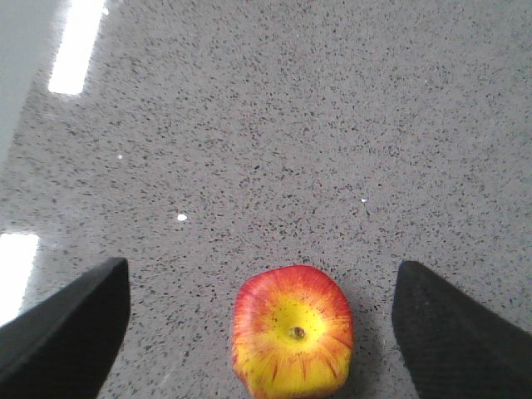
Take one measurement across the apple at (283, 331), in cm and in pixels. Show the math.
Physical span ≈ 6.3 cm
Edges: (233, 331), (352, 331)
Span in the image = 352 - 233 = 119 px
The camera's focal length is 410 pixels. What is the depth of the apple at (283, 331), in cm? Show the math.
Depth = focal length · physical span / span in the image = 410 · 6.3 / 119 = 21.7 cm
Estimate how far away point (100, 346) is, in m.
0.097
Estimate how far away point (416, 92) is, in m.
0.377
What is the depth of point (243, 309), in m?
0.219
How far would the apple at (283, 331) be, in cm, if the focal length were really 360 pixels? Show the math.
Depth = focal length · physical span / span in the image = 360 · 6.3 / 119 = 19.1 cm
